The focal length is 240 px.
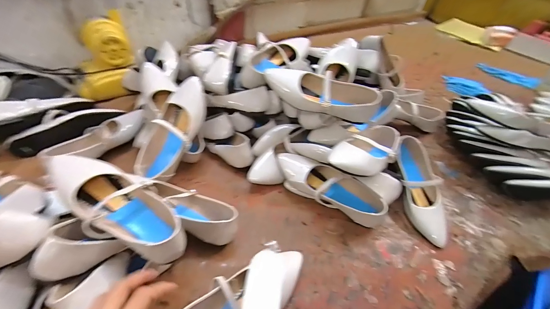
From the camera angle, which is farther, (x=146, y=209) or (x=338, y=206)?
(x=338, y=206)

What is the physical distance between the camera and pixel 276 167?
0.58 meters

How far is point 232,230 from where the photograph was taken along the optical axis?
47.1 centimetres

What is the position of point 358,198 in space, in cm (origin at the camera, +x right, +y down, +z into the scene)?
(18.6, 9.9, 54.2)

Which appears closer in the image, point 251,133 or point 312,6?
point 251,133

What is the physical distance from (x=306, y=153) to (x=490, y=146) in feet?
1.68

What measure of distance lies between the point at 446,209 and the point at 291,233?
0.39 metres

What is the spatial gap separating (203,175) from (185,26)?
0.67m

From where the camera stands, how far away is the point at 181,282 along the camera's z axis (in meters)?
0.44

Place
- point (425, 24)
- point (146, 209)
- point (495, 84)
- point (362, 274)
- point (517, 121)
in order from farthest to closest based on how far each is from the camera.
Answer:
point (425, 24), point (495, 84), point (517, 121), point (362, 274), point (146, 209)

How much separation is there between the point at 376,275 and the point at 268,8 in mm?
1128

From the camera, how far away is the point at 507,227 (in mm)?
584

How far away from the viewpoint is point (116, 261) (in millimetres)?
379

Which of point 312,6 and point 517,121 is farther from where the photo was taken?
point 312,6

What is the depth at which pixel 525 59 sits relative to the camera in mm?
1386

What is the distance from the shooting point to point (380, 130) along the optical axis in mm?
576

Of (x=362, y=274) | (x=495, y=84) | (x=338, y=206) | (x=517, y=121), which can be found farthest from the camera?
(x=495, y=84)

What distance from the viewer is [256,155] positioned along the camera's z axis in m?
0.61

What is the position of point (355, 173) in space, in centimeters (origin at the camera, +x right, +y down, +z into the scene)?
(15.2, 3.5, 46.2)

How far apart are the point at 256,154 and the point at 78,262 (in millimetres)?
384

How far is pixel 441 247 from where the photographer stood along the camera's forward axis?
520mm

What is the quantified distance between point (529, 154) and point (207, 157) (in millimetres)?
828

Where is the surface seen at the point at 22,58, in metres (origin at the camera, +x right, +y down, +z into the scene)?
(-0.819, -0.312, 0.789)
